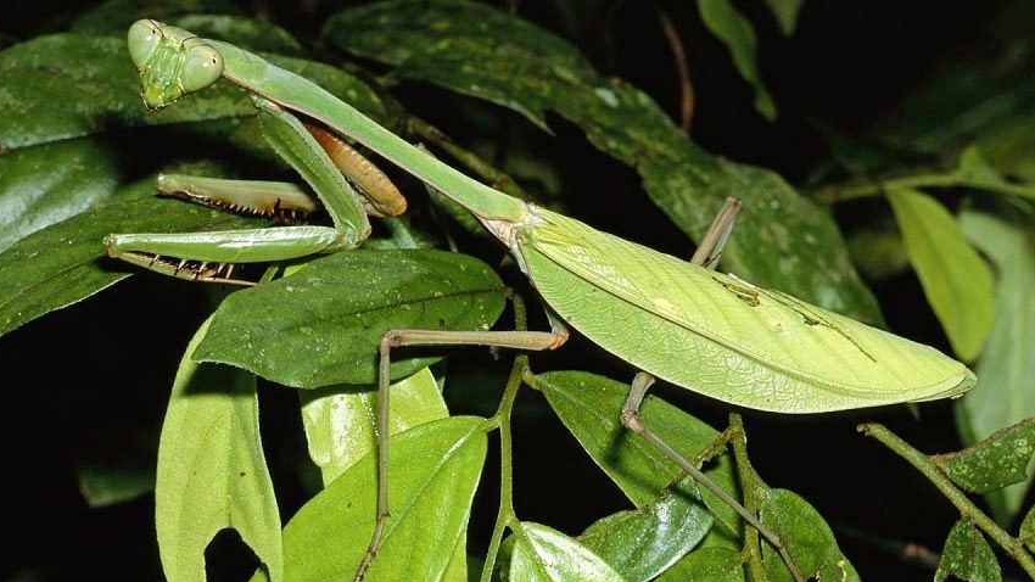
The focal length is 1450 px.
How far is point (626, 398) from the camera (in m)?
0.12
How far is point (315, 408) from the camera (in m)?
0.12
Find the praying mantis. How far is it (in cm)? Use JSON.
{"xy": [547, 251], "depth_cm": 14.0}
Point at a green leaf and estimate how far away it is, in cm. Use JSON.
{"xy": [60, 269], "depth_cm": 12.0}
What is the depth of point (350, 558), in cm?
11.1
